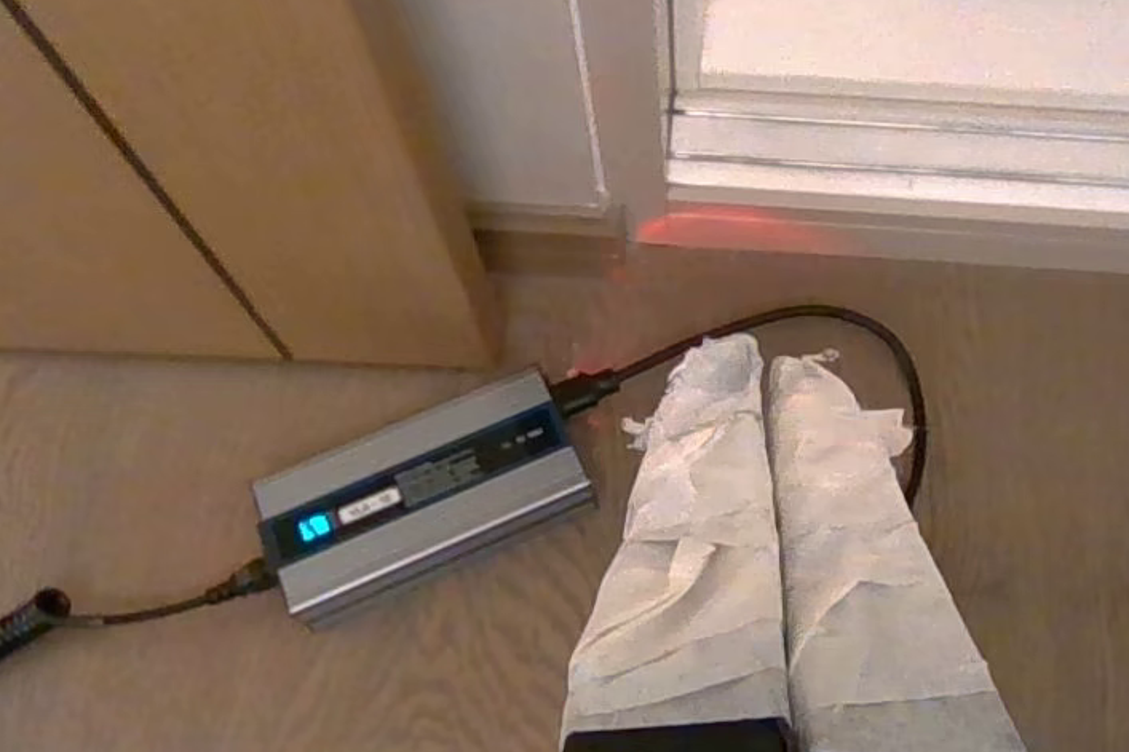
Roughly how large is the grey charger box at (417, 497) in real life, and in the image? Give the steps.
Actual size: about 22.6 cm
Endpoints: (269, 562), (566, 432)
Size in pixels = sqrt((566 - 269)^2 + (562 - 432)^2) = 324 px
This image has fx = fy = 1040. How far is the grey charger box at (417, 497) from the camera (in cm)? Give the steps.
Distance from the camera = focal length * actual size / size in pixels = 1040 * 22.6 / 324 = 72.5 cm
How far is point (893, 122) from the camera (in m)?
0.83
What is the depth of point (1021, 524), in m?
0.76
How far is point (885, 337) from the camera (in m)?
0.83
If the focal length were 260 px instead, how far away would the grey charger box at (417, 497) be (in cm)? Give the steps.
Distance from the camera = focal length * actual size / size in pixels = 260 * 22.6 / 324 = 18.1 cm
